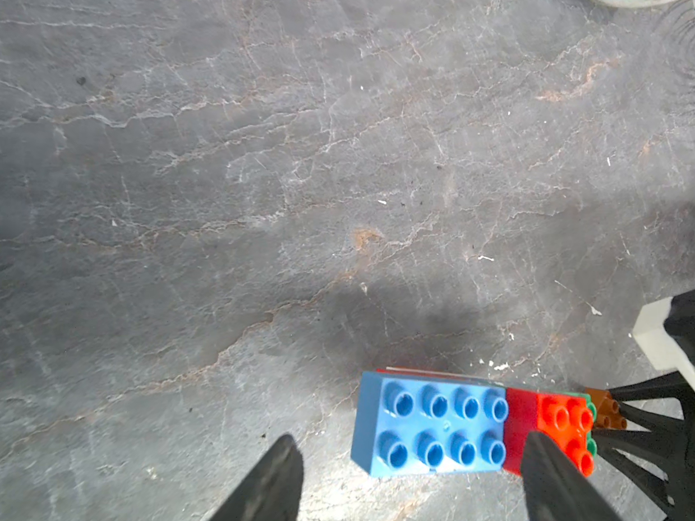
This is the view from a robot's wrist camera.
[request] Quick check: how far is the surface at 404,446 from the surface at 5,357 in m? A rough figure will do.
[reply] 0.15
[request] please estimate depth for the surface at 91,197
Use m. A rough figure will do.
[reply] 0.18
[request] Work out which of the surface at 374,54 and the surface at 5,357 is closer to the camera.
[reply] surface at 5,357
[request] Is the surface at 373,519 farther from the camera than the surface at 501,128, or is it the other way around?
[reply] surface at 501,128
